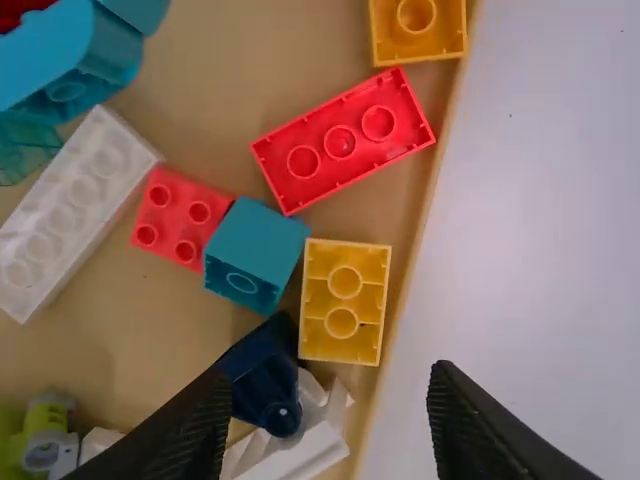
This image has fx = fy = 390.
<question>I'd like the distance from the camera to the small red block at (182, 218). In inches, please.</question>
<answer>Around 5.9 in</answer>
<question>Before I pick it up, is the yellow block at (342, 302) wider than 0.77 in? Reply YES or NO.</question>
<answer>YES</answer>
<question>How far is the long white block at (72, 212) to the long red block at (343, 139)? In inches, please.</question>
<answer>Around 4.6 in</answer>
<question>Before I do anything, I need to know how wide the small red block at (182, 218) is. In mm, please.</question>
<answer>Around 30 mm</answer>
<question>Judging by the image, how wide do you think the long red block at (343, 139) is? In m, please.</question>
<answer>Around 0.032 m</answer>
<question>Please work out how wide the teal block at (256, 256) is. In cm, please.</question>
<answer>Around 3.2 cm</answer>
